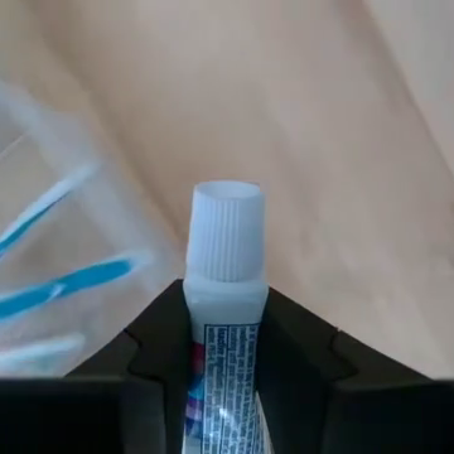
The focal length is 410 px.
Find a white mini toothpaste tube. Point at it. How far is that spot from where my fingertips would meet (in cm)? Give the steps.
Where the fingertips would meet: at (220, 302), depth ≈ 11.0 cm
White mini toothpaste tube: at (225, 278), depth ≈ 8.3 cm
Forward = object depth − fingertip depth = 8.3 − 11.0 = -2.7 cm
Right of the fingertips ≈ -0.1 cm
Down from the fingertips ≈ -1.0 cm
Distance = √(forward² + right² + down²) = √((-2.7)² + (-0.1)² + (-1.0)²) = 2.9 cm
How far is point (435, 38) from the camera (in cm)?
19.0
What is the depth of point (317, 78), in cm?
19.9
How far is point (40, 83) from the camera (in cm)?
20.8
